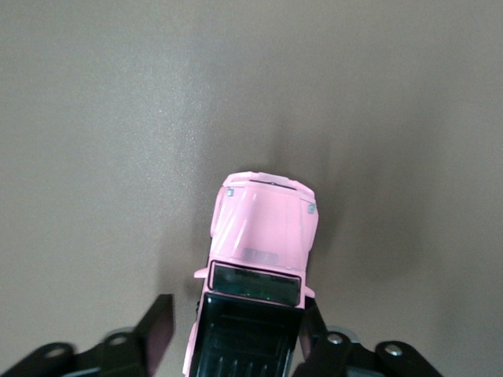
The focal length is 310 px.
What is the fingertip distance to the pink jeep toy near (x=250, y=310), in centimetres? A rough figure will do. Use a full sentence. Answer: From the end effector fingertips to the pink jeep toy it is 4 centimeters.
